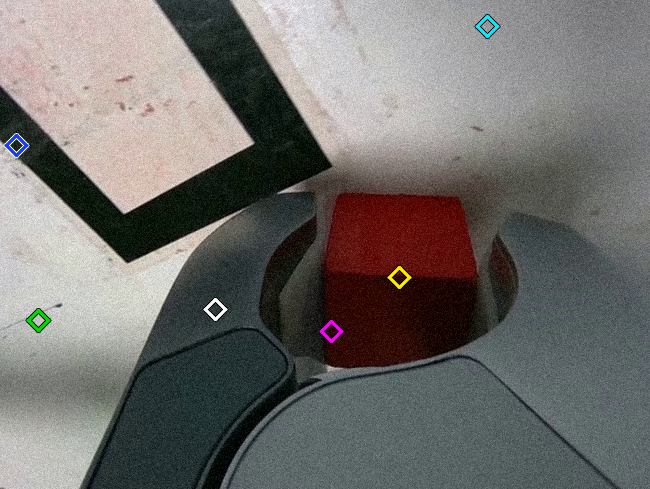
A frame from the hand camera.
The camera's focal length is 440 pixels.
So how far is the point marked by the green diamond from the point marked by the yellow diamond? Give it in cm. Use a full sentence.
Taking depth into account, the point marked by the green diamond and the point marked by the yellow diamond are 19.0 centimetres apart.
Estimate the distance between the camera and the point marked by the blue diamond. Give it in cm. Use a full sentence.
The distance from the camera to the point marked by the blue diamond is 14.6 centimetres.
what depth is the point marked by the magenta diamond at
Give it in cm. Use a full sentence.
The point marked by the magenta diamond lies at roughly 12.2 centimetres from the camera.
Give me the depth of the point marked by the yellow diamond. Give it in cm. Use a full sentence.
In this image, the depth of the point marked by the yellow diamond is roughly 11.1 centimetres.
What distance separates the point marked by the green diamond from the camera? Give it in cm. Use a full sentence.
The point marked by the green diamond lies at roughly 20.9 centimetres from the camera.
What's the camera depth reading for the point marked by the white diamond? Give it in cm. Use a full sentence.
The z-distance from the camera to the point marked by the white diamond is 8.1 centimetres.
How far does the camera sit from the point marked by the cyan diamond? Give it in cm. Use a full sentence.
The camera depth at the point marked by the cyan diamond is 11.0 centimetres.
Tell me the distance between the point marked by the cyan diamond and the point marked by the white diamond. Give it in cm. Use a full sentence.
The point marked by the white diamond lies at a distance from the point marked by the cyan diamond of about 9.4 centimetres.
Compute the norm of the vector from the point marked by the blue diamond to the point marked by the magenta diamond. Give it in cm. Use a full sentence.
The actual distance between the point marked by the blue diamond and the point marked by the magenta diamond is close to 12.6 centimetres.
